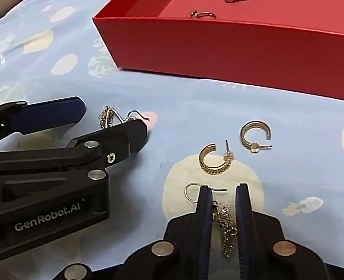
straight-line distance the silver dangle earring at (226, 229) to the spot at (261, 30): 10 centimetres.
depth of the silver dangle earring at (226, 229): 13 centimetres.
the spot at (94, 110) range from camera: 21 centimetres.
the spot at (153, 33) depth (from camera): 17 centimetres.
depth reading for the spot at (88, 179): 10 centimetres.
